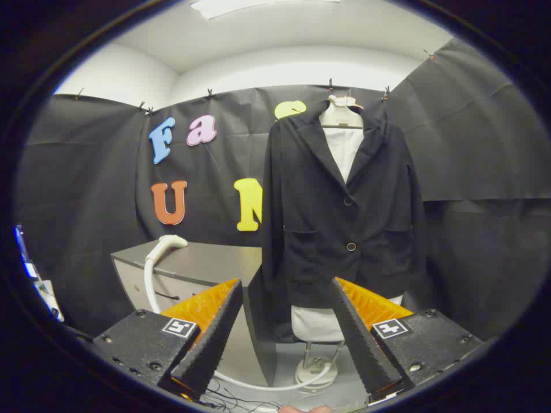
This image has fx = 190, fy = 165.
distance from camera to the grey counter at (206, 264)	50cm
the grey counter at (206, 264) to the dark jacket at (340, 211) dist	42cm
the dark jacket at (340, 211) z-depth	44cm
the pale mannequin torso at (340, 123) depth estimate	47cm
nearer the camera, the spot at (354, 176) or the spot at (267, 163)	the spot at (354, 176)
